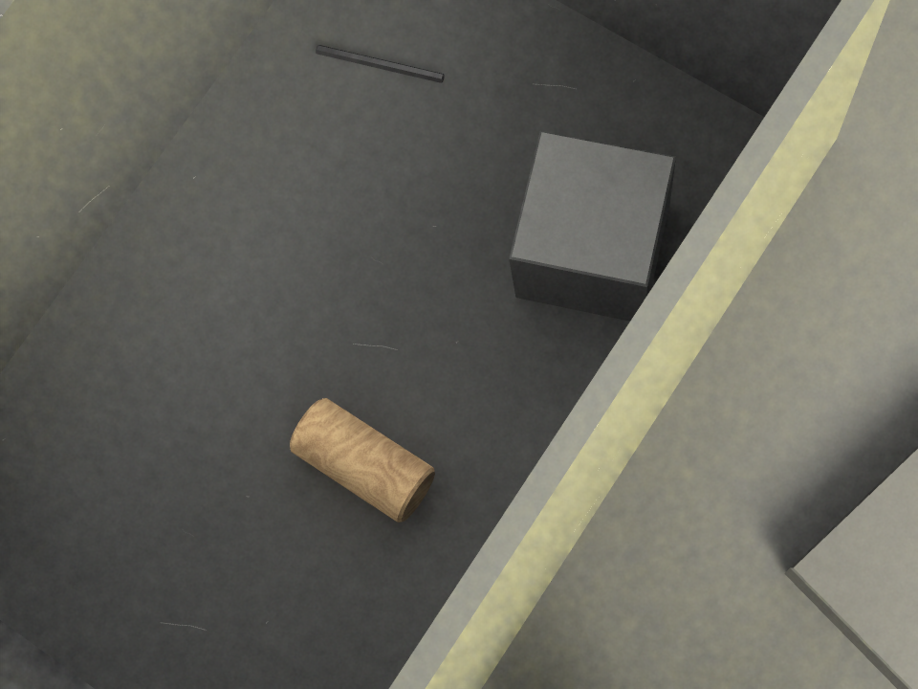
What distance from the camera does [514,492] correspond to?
0.656 metres

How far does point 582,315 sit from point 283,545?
0.525 feet

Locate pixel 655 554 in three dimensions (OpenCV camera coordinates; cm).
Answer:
(8.1, 8.7, 64.7)

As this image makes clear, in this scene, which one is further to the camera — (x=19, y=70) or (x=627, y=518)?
(x=627, y=518)

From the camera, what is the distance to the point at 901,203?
0.676 meters

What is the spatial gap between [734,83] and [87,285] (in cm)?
29.7

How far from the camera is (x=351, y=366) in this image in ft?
2.217

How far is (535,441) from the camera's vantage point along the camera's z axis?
0.660m

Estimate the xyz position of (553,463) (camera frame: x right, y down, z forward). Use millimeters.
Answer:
(29, 37, 488)

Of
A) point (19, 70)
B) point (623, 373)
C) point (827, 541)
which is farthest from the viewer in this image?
point (827, 541)

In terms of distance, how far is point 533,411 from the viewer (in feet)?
2.177

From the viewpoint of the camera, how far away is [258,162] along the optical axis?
0.704 meters

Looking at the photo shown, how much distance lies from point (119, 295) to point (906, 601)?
356mm

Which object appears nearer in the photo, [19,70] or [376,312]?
[19,70]

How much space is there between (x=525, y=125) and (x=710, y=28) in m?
0.096

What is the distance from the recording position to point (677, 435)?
2.161 feet

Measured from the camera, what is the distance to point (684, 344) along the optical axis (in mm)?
592
